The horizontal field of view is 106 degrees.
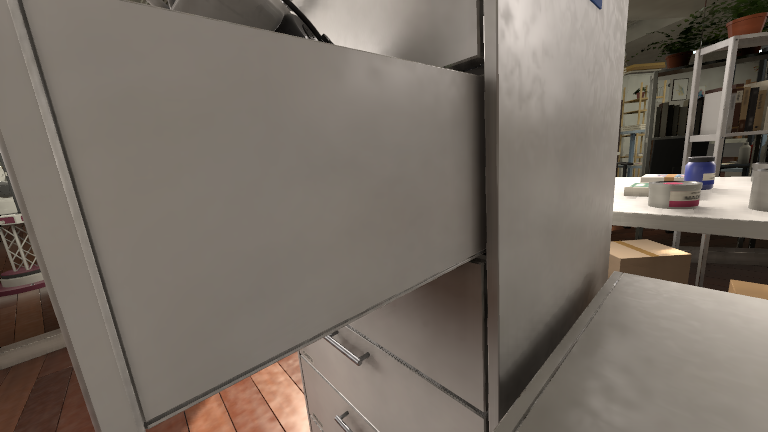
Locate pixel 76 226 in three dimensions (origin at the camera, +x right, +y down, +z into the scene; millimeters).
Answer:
(-116, 4, 110)

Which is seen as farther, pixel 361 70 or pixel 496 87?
pixel 496 87

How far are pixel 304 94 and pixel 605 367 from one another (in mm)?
400

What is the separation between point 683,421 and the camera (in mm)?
251

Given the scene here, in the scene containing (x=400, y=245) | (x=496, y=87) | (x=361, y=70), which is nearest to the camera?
(x=361, y=70)

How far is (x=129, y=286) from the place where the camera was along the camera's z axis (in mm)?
124

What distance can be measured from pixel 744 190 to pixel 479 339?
1.009 metres

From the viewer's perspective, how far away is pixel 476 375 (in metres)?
0.351

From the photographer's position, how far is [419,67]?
0.743 ft

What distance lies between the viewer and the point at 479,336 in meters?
0.337

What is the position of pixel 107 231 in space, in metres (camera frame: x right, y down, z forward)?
(-0.112, 0.006, 0.118)

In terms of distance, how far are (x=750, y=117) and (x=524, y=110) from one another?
2.222 m

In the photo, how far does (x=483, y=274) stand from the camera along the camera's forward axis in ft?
1.044

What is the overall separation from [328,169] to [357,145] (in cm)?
2.8

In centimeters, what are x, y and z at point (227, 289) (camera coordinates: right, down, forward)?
(-8.0, 3.8, 15.0)

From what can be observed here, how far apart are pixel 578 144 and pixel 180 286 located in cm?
50.5

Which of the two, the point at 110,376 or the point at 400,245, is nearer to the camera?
the point at 110,376

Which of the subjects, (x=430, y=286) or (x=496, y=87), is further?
(x=430, y=286)

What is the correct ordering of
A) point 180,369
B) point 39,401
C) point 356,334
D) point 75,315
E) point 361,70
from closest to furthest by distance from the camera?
point 75,315
point 180,369
point 361,70
point 356,334
point 39,401

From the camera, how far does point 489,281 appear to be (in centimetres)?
31.2

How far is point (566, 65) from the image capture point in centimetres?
37.1

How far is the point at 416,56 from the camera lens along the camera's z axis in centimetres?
32.6

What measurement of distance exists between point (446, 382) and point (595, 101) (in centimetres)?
48.8
